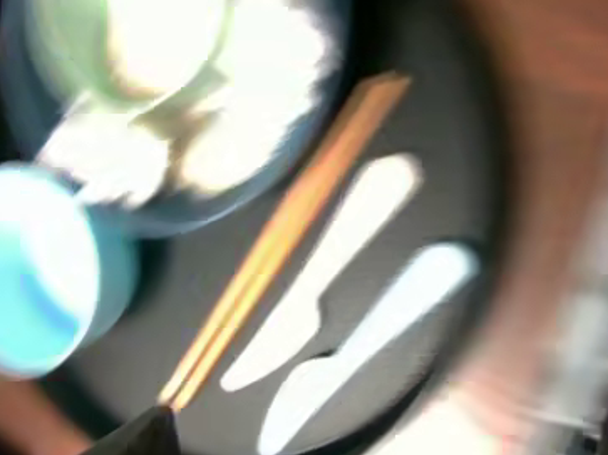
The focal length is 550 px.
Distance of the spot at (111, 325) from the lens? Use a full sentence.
The range from the camera to the spot at (111, 325) is 36.7 cm.
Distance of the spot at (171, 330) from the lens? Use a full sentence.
The range from the camera to the spot at (171, 330) is 35.8 cm.
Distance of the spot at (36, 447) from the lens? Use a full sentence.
The range from the camera to the spot at (36, 447) is 42.2 cm.
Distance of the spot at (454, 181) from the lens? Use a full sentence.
The range from the camera to the spot at (454, 181) is 26.9 cm.
